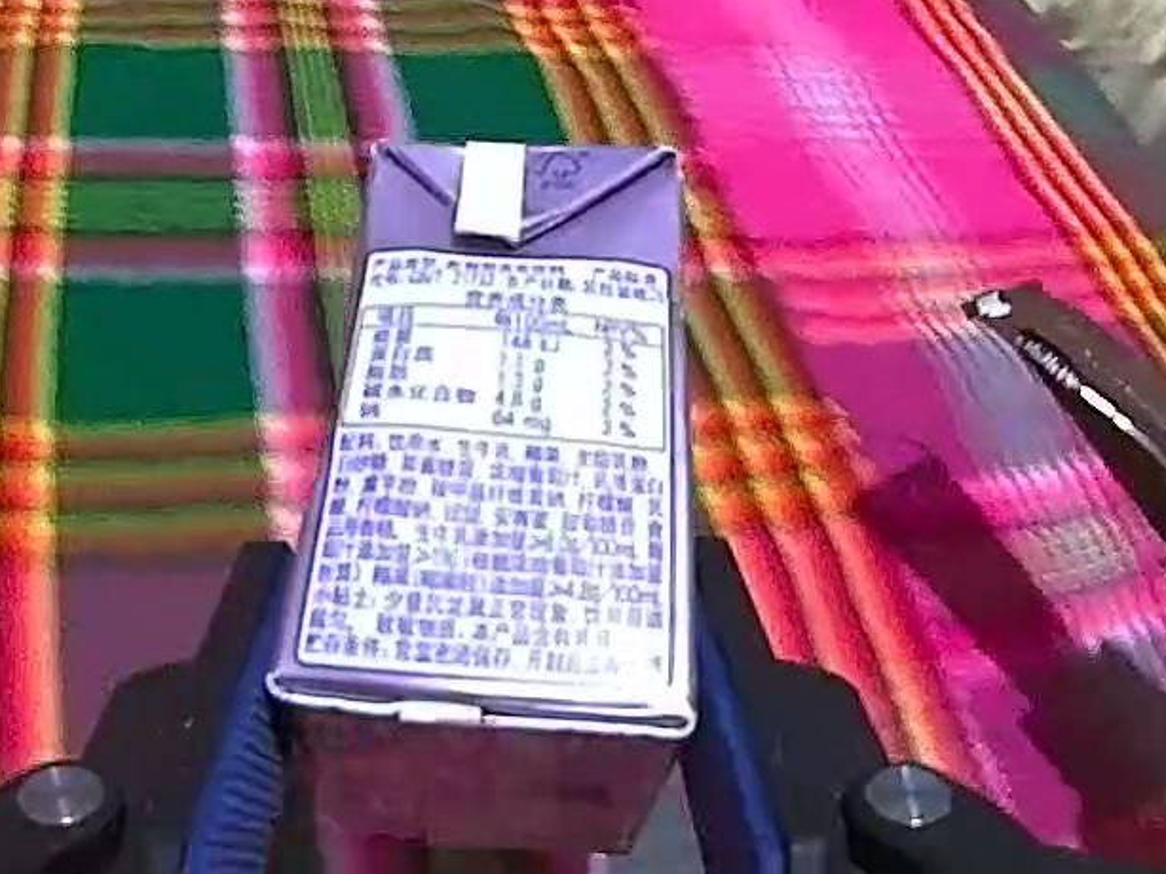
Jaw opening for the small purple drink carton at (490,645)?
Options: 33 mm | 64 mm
33 mm
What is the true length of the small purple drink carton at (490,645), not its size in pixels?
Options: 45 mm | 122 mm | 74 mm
74 mm
